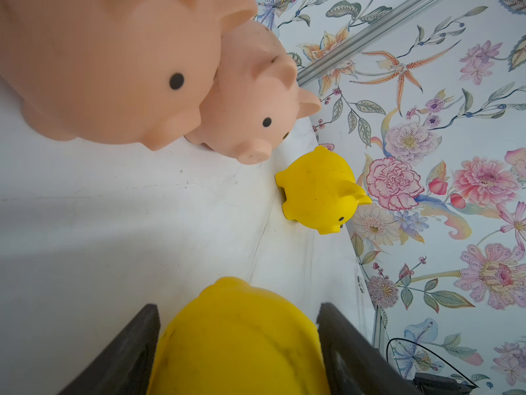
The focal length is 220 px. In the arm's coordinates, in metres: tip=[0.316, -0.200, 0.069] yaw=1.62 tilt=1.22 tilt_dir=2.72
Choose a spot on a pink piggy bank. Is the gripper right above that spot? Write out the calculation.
Pink piggy bank: pixel (109, 67)
Where the gripper would land: (150, 320)
Gap right in the picture: about -0.076 m
Gap up in the picture: about 0.072 m
Picture right, in the arm's axes = (cos(yaw), sin(yaw)) = (cos(1.62), sin(1.62)) = (-0.049, 0.999)
Picture up, in the arm's axes = (-sin(yaw), cos(yaw)) = (-0.999, -0.049)
Move = gap right * picture right + gap up * picture up = -0.076 * (-0.049, 0.999) + 0.072 * (-0.999, -0.049) = (-0.068, -0.079) m
Target = tip + move = (0.316, -0.200) + (-0.068, -0.079) = (0.248, -0.279) m
Distance to move = sqrt((-0.068)^2 + (-0.079)^2) = 0.104 m
Lined up (within 0.02 m)? 0.104 >= 0.02, so no
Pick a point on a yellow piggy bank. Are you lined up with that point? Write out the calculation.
Yellow piggy bank: pixel (317, 181)
Where the gripper would land: (150, 320)
Gap right in the picture: about 0.178 m
Gap up in the picture: about 0.155 m
Picture right, in the arm's axes = (cos(yaw), sin(yaw)) = (cos(1.62), sin(1.62)) = (-0.049, 0.999)
Picture up, in the arm's axes = (-sin(yaw), cos(yaw)) = (-0.999, -0.049)
Move = gap right * picture right + gap up * picture up = 0.178 * (-0.049, 0.999) + 0.155 * (-0.999, -0.049) = (-0.164, 0.170) m
Target = tip + move = (0.316, -0.200) + (-0.164, 0.170) = (0.152, -0.030) m
Distance to move = sqrt((-0.164)^2 + 0.170^2) = 0.236 m
Lined up (within 0.02 m)? 0.236 >= 0.02, so no
